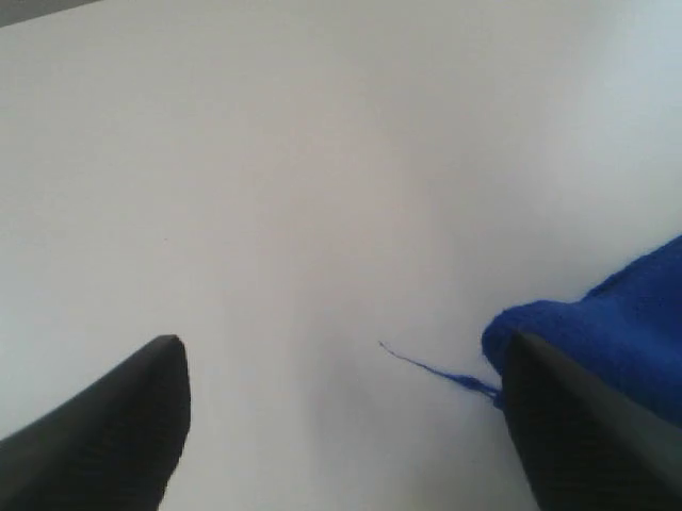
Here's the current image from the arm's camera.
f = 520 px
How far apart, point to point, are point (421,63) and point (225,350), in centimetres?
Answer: 17.5 centimetres
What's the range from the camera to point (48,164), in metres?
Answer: 0.254 metres
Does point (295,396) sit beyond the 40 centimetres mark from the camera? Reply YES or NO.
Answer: NO
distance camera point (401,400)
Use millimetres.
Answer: 193 millimetres
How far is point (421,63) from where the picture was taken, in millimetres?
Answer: 274 millimetres
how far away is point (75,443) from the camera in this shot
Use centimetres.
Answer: 7.4 centimetres
